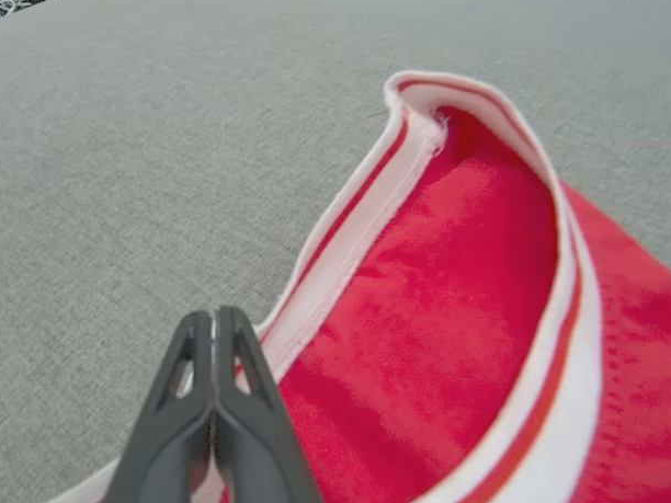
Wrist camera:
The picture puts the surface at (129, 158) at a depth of ten inches.
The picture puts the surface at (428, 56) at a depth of thirteen inches.
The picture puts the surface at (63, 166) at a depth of ten inches.
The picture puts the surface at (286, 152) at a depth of ten inches.
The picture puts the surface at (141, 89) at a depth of twelve inches.
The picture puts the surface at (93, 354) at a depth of seven inches.
